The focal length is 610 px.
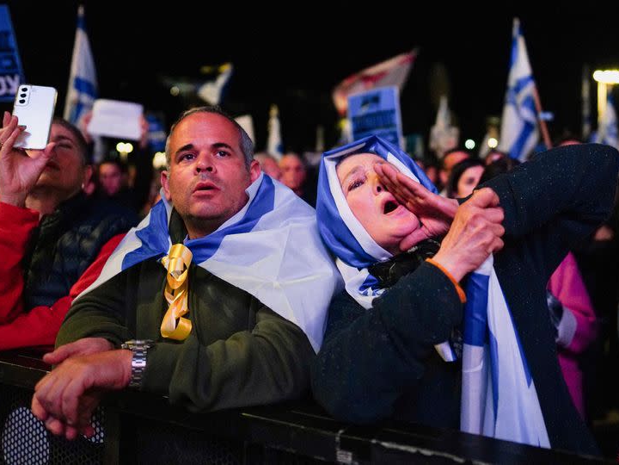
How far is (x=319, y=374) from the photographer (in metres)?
1.77

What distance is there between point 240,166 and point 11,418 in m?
1.27

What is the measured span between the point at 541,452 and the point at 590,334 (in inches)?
85.4

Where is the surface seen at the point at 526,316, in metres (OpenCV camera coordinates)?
(0.68, 0.26, 1.88)

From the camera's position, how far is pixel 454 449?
129 cm

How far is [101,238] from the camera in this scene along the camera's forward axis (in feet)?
9.44

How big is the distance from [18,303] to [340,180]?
4.96 ft

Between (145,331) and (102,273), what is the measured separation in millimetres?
303

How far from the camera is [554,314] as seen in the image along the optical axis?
3.02m

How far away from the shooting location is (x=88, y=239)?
113 inches

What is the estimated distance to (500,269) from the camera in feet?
6.22

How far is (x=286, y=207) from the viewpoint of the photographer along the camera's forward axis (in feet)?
8.19

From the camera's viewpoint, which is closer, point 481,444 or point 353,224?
point 481,444

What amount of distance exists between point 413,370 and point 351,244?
25.8 inches

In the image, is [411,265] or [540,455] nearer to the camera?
[540,455]

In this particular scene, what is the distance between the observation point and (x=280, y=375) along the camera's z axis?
1830mm

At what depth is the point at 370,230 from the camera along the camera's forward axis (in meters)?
2.14

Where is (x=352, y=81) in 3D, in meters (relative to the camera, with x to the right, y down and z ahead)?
(0.76, -2.71, 10.87)

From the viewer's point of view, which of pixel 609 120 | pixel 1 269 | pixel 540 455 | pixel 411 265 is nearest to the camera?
pixel 540 455

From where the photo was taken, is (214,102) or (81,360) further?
(214,102)

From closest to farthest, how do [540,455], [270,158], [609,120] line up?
[540,455] → [270,158] → [609,120]

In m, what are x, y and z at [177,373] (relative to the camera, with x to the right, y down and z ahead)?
(-0.37, 0.39, 1.71)

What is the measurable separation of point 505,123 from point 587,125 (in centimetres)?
1427
